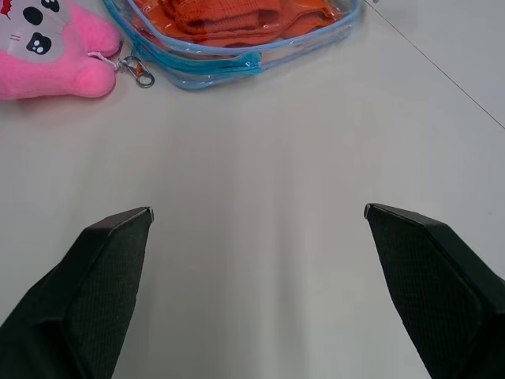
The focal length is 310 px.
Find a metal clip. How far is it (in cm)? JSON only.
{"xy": [130, 63], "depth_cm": 26.9}
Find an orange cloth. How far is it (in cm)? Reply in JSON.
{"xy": [239, 23], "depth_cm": 26.4}
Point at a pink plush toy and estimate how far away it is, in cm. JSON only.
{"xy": [48, 35], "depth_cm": 21.6}
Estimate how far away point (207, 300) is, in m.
0.194
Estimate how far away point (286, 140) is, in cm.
25.0
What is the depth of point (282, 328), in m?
0.187
